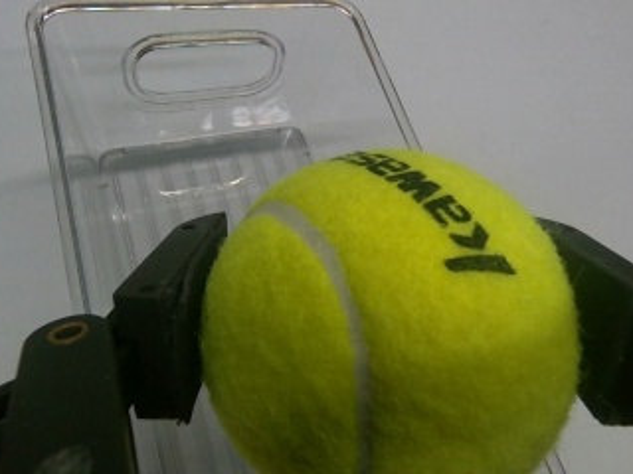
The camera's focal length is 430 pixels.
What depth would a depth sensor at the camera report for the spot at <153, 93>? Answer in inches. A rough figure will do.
The camera is 7 inches from the spot at <153, 93>.
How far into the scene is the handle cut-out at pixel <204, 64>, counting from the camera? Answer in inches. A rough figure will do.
Roughly 8 inches from the viewpoint.
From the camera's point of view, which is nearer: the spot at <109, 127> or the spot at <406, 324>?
Pretty sure it's the spot at <406, 324>.
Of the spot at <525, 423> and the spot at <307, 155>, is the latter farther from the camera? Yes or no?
Yes.
